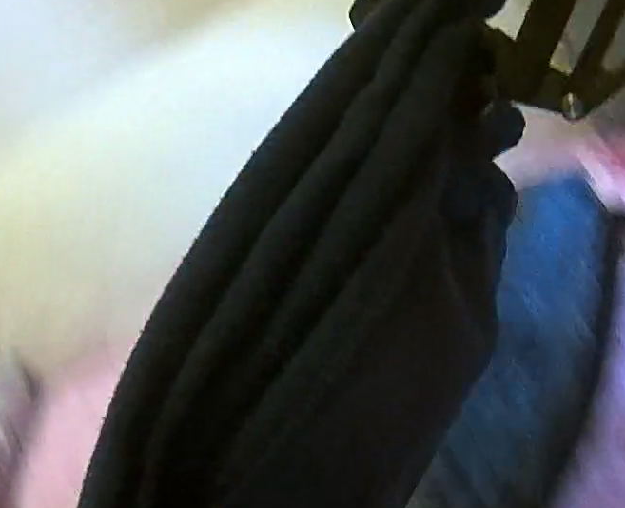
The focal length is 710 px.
**Question:** Taking 300mm as the threshold, is the spot at (x=293, y=19) beyond it from the camera? True or false?
**Answer:** true

**Question:** Can you tell me which is farther away, the spot at (x=165, y=261) or the spot at (x=584, y=389)?
**Answer:** spot at (x=165, y=261)

**Question:** Depth reading at the spot at (x=161, y=115) (mm)? Just the number.
**Answer:** 800

**Question:** What's the extra depth of the spot at (x=79, y=384) beyond the spot at (x=506, y=425) (mm)? Just the number.
**Answer:** 454

